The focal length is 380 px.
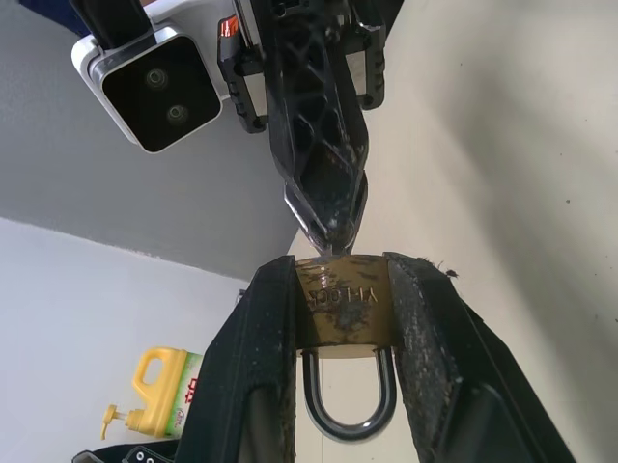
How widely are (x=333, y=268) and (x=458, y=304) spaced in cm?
3.2

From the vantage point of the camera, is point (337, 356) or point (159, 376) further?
point (159, 376)

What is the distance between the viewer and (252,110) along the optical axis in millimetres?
161

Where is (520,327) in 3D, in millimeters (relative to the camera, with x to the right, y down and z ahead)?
(101, 46, 181)

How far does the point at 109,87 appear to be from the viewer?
0.14m

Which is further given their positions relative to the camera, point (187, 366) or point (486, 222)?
point (187, 366)

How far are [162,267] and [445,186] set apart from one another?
753 mm

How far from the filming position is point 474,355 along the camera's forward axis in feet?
0.20

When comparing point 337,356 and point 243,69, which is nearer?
point 337,356

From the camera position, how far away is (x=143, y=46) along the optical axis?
0.14m

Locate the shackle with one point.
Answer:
(348, 409)

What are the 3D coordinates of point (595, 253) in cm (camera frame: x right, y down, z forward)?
(11.9, 0.9, 15.6)

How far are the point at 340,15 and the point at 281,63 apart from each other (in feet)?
0.08

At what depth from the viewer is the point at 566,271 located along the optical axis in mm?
167

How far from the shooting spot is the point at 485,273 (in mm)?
218

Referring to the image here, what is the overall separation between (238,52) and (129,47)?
40 millimetres

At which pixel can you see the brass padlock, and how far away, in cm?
(340,308), 8.8 cm

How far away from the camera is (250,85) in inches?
5.94

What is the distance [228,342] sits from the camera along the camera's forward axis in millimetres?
67
